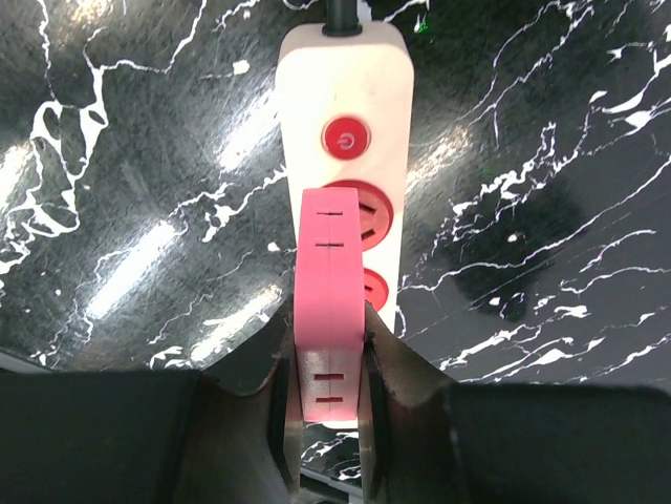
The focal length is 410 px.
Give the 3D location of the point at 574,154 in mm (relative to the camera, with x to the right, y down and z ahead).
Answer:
(107, -46, 183)

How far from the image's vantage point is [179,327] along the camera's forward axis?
0.258m

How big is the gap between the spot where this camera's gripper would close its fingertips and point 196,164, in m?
0.093

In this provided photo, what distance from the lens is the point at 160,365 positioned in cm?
28.6

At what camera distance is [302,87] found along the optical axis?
0.434ft

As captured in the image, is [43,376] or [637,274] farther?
[637,274]

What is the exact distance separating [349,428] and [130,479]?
1.145 feet

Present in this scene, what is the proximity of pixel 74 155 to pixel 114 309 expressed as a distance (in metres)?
0.103

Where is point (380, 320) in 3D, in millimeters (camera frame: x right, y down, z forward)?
(12, 18, 116)

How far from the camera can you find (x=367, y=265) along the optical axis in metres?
0.185

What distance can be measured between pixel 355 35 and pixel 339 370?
105 mm

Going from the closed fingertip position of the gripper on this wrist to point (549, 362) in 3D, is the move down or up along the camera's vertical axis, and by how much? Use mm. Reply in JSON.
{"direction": "down", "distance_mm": 57}

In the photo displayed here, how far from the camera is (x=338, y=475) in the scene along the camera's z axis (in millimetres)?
417

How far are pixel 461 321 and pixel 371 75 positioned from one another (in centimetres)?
17.6

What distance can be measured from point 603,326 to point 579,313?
2.5 centimetres

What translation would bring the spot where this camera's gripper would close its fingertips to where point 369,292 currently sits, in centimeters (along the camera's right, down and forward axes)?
(1.7, -0.2, 4.6)

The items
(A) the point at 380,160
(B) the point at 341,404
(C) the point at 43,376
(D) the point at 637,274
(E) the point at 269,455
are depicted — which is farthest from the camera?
(D) the point at 637,274

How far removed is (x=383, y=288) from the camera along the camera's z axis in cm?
19.5

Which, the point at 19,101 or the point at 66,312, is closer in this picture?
the point at 19,101

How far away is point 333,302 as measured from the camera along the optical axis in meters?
0.096

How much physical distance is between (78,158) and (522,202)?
0.208 m

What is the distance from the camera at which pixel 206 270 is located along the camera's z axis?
0.742 feet

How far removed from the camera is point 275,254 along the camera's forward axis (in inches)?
8.66

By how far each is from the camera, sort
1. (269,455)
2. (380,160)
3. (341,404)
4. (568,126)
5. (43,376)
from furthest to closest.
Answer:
(568,126)
(380,160)
(341,404)
(269,455)
(43,376)

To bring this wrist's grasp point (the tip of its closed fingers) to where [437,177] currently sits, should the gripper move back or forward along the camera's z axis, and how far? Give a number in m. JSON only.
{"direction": "forward", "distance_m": 0.041}

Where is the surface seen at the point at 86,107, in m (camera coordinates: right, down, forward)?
(-0.103, -0.061, 0.166)

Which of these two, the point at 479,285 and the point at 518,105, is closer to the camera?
the point at 518,105
